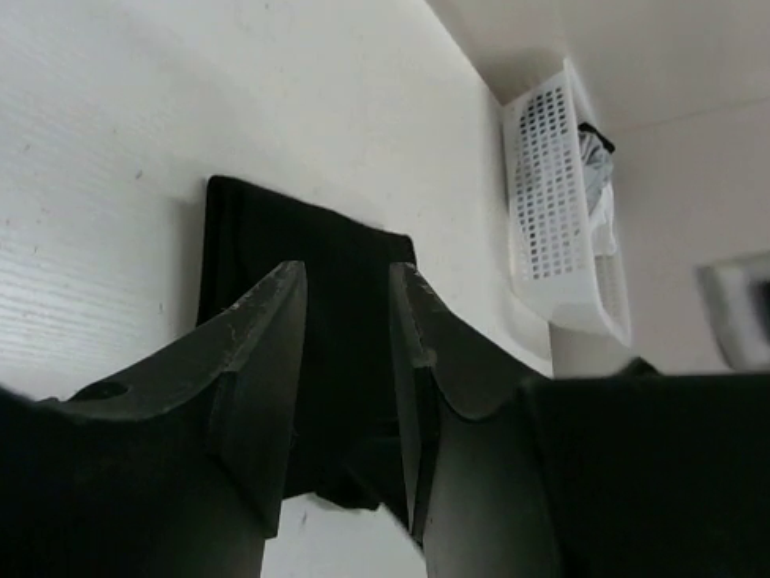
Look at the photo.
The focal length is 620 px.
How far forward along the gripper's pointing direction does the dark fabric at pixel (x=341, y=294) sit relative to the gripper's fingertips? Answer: 14 cm
